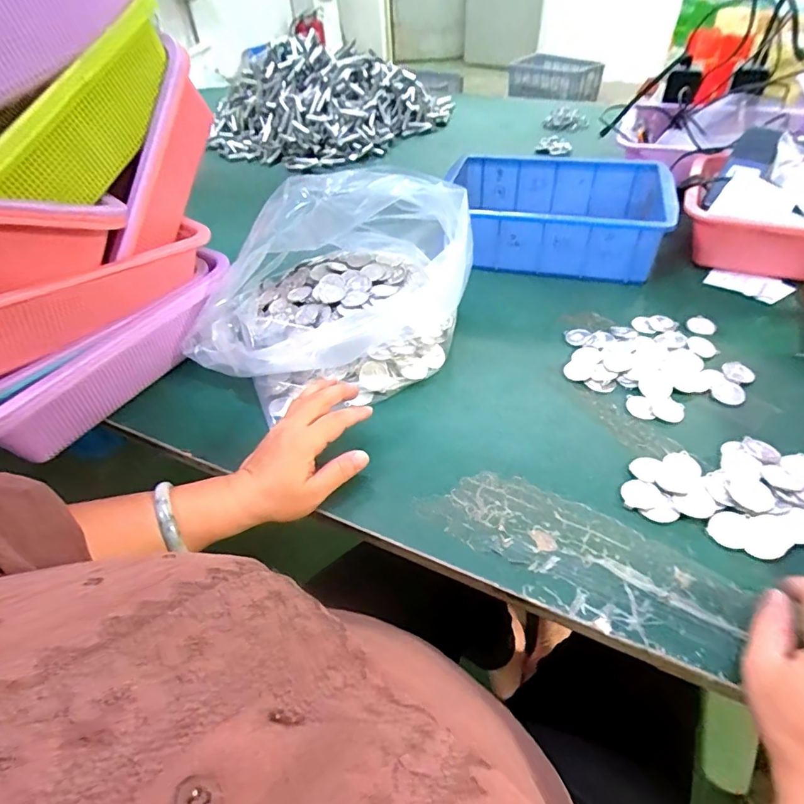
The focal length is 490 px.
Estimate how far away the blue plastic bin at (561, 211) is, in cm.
69.5
